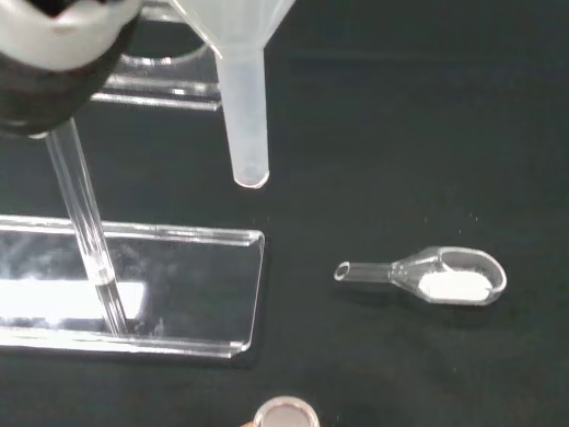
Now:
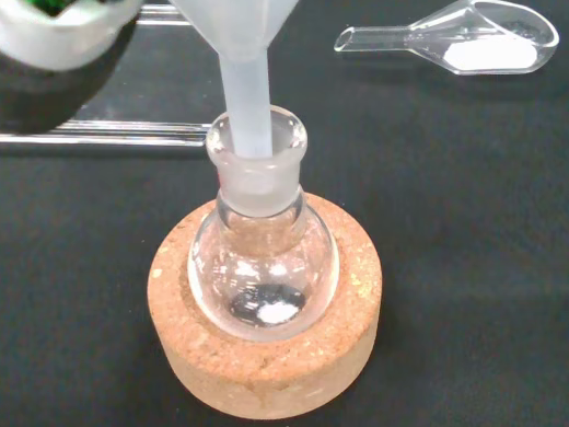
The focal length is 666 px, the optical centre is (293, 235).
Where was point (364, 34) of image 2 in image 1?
[358, 268]
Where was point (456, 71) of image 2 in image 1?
[428, 299]
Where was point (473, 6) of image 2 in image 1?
[441, 255]
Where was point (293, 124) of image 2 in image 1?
[312, 418]
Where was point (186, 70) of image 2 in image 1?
[219, 288]
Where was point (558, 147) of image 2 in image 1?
[503, 374]
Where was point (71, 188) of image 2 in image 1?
[129, 395]
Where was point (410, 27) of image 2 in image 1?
[393, 266]
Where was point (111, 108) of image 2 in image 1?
[160, 322]
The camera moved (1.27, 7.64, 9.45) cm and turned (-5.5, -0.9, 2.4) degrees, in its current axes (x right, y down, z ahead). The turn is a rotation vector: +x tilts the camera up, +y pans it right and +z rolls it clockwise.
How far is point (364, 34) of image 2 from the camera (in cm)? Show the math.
Match in image 1: (358, 268)
Lens distortion: small
Corrected for the turn = (358, 268) rotated by (5.5, 0.9, -2.4) degrees = (369, 201)
Shift in y = 201 − 34 = 167 px
Pixels from centre = 201 − 235 = -34 px
Depth = (focal length × move down − pixels from centre × move ahead) ÷ shift = (666 × 7.64 − (-34) × 9.45) ÷ 167 = (5088.24 − (-321.3)) ÷ 167 = 5409.54 ÷ 167 = 32.4 cm
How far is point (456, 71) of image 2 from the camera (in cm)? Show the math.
Match in image 1: (428, 299)
Lens distortion: small
Corrected for the turn = (428, 299) rotated by (5.5, 0.9, -2.4) degrees = (440, 229)
Shift in y = 229 − 71 = 158 px
Pixels from centre = 229 − 235 = -6 px
Depth = (focal length × move down − pixels from centre × move ahead) ÷ shift = (666 × 7.64 − (-6) × 9.45) ÷ 158 = (5088.24 − (-56.7)) ÷ 158 = 5144.94 ÷ 158 = 32.6 cm
